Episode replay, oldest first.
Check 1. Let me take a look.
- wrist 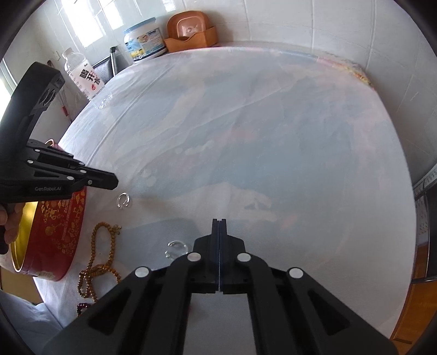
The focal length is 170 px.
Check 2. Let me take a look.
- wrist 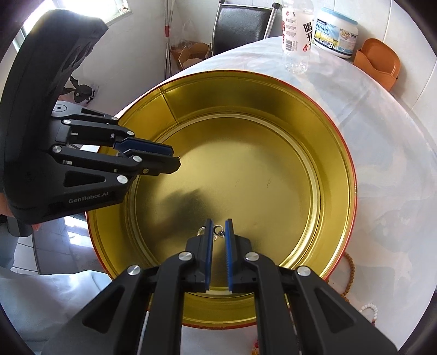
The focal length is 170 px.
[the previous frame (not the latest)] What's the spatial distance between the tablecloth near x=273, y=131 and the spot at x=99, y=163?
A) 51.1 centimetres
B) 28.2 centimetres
B)
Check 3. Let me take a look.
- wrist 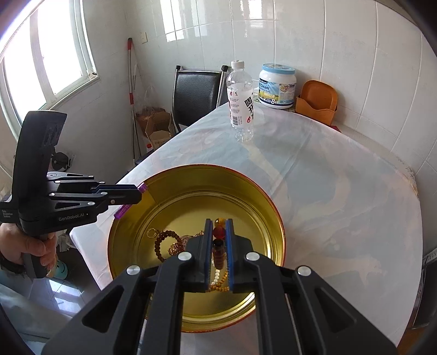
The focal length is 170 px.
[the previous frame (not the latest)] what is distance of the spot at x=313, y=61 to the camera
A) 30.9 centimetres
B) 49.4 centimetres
A)
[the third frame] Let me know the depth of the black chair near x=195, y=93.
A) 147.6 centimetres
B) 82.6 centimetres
B)
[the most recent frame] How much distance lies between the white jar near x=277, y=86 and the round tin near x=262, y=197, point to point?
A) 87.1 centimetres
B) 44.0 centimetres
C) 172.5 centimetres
B)
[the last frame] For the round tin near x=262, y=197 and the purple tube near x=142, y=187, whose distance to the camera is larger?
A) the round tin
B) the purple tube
A)
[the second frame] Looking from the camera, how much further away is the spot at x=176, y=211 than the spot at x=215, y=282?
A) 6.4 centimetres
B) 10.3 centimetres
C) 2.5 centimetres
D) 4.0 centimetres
D)
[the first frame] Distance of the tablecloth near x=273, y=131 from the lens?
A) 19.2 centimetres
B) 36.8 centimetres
A)
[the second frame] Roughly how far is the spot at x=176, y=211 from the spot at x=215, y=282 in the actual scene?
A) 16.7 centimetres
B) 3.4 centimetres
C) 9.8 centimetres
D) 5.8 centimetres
C)
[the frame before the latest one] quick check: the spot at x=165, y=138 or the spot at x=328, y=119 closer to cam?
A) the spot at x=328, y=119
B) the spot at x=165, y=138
A)
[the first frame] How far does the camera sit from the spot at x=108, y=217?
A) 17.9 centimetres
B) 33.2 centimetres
A)
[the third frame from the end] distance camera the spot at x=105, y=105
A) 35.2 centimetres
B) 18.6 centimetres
A)
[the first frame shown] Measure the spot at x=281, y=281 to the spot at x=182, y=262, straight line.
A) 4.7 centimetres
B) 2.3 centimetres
A)
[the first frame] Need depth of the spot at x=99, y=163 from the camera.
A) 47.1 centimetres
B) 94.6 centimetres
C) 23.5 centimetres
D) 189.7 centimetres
C)
